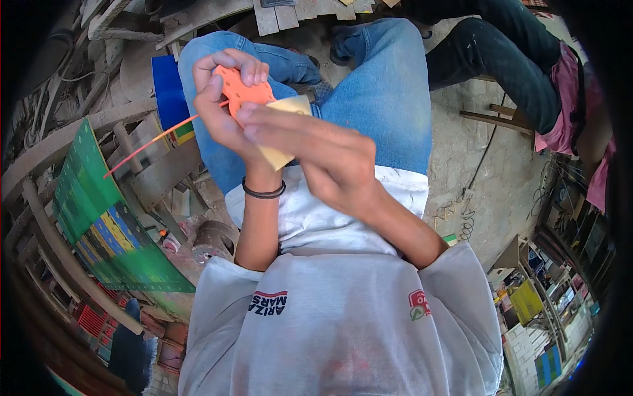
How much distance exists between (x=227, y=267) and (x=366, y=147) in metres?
0.237

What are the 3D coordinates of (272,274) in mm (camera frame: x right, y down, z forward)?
(-51, 90, 245)

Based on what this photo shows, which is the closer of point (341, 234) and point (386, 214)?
point (386, 214)

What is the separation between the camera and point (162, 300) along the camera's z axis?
161.0cm

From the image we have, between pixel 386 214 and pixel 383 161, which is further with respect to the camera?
pixel 383 161

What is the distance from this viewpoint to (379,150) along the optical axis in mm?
276

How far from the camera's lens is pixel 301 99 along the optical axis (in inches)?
5.67

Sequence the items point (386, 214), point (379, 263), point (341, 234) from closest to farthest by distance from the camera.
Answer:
point (386, 214) < point (379, 263) < point (341, 234)

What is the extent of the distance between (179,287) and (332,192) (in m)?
0.391

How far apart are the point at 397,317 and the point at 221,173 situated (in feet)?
0.961

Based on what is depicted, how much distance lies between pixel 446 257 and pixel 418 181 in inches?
5.11

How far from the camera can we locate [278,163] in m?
0.133

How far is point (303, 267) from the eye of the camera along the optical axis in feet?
0.780

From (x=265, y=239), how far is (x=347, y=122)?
19.1cm

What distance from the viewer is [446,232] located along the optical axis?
3.732 ft

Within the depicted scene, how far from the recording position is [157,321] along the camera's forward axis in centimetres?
204.6

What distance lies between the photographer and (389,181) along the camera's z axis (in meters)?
0.289

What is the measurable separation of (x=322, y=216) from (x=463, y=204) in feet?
3.937

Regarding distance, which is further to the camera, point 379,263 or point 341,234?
point 341,234

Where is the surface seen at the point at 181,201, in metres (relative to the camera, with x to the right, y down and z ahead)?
(-0.383, -0.007, 0.506)

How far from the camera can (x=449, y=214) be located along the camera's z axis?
1.069m

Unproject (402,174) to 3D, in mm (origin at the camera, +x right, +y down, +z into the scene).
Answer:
(138, -44, 288)

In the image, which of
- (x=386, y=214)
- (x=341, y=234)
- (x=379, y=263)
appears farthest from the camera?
(x=341, y=234)
